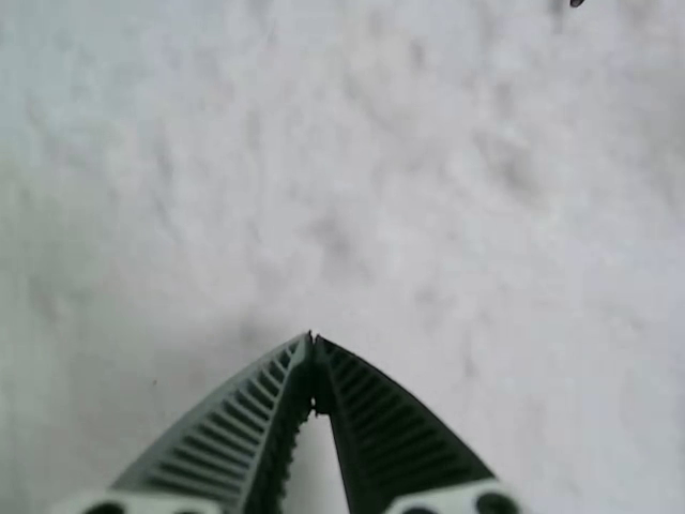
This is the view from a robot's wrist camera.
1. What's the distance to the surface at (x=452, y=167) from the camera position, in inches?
5.1 in
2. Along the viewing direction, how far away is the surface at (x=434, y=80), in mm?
133 mm
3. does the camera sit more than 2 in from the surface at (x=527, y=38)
yes
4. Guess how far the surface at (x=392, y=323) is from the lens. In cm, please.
12.7 cm
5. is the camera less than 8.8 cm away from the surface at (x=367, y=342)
no
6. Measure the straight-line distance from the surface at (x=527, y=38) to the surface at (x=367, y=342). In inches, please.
3.6 in
